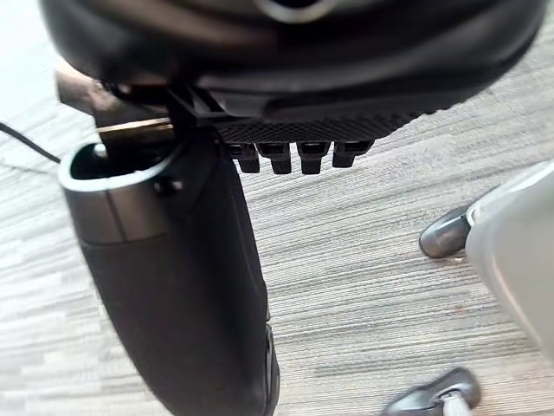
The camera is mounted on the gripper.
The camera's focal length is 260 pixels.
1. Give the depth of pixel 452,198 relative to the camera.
Pixel 452,198 sits about 52 centimeters away.
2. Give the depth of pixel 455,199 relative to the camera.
Pixel 455,199 sits about 52 centimeters away.
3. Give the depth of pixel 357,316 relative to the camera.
Pixel 357,316 sits about 55 centimeters away.
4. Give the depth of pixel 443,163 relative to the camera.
Pixel 443,163 sits about 53 centimeters away.
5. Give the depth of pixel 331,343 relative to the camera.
Pixel 331,343 sits about 56 centimeters away.
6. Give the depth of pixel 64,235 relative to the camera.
Pixel 64,235 sits about 78 centimeters away.
